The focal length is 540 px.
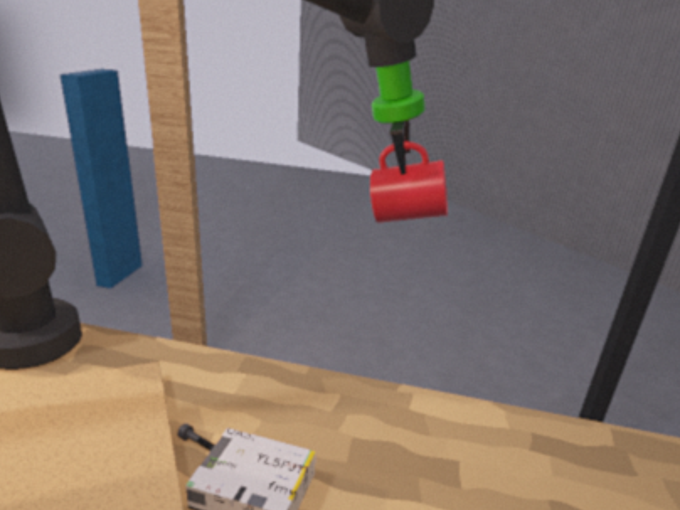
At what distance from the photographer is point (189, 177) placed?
173.6 centimetres

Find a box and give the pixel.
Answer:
(251, 482)

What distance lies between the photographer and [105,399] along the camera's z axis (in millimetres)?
514

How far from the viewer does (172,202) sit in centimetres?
178.4

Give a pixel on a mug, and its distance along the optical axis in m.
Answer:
(408, 189), 0.823 m

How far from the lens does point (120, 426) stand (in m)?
0.480

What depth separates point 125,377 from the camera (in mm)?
547

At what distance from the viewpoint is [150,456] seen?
1.472 ft

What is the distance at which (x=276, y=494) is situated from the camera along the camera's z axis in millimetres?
411

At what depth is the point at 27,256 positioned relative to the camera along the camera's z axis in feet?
1.803
